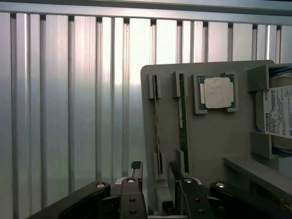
Based on this photo, what's the distance between the tray at (214,145) and pixel (260,134)? Measure in inches. Answer in JSON.
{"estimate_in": 2.5}
Depth to the tray at (214,145), please. Measure in inches. Answer in JSON.
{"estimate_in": 10.6}
From where this photo was taken, how far away is pixel (40,212)? Measure in inches. Answer in JSON.
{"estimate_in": 3.0}
From the viewpoint of this shot, is pixel (87,78) under 20 in away? Answer in JSON.
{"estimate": true}
Which has more distance from the camera: pixel (213,198) or pixel (55,20)? Answer in JSON.
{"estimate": "pixel (55,20)"}
How far away from the viewer does pixel (51,173) sit? Measure in inches. Answer in JSON.
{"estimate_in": 10.2}
Estimate how far pixel (40,212) lies from pixel (213,198) in the physical scene. Measure in inches. Answer in JSON.
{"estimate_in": 3.3}
